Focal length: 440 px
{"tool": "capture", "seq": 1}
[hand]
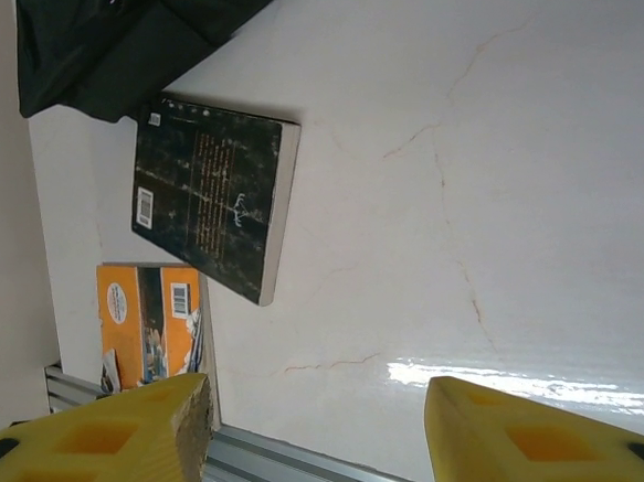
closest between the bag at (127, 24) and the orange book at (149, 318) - the bag
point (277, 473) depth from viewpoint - 14.8 inches
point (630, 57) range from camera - 7.7 inches
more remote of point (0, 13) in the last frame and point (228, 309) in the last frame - point (0, 13) in the last frame
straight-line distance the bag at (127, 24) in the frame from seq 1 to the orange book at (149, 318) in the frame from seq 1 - 11.6 inches
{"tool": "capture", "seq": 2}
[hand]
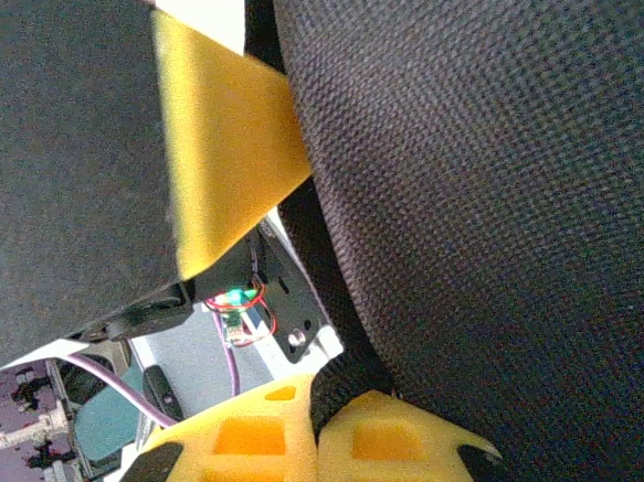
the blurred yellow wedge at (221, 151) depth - 2.4 inches
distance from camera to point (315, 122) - 2.9 inches
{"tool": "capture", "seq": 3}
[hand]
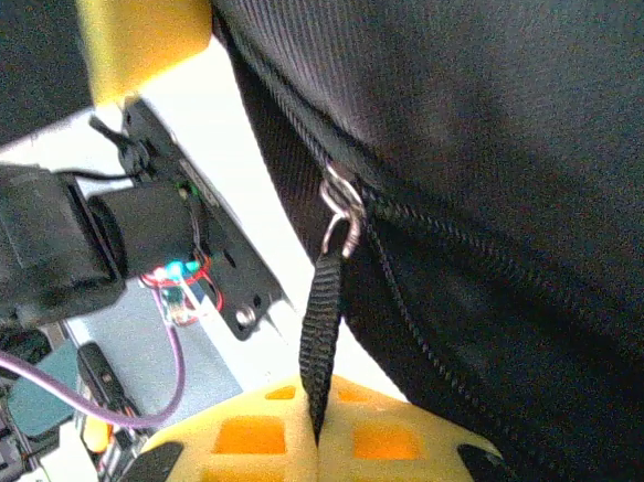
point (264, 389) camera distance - 3.2 inches
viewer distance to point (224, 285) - 12.3 inches
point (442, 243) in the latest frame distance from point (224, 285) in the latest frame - 8.5 inches
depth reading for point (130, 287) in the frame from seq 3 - 18.2 inches
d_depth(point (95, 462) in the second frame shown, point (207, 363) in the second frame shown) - 72.3 inches
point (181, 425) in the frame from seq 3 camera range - 2.7 inches
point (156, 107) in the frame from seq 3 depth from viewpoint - 12.4 inches
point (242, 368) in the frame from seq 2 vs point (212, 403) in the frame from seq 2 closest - point (242, 368) in the frame from seq 2
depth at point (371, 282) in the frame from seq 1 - 11.6 inches
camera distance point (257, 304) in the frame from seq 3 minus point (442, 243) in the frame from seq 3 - 6.5 inches
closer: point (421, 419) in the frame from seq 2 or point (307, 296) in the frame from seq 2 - point (421, 419) in the frame from seq 2
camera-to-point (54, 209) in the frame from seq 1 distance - 25.0 inches
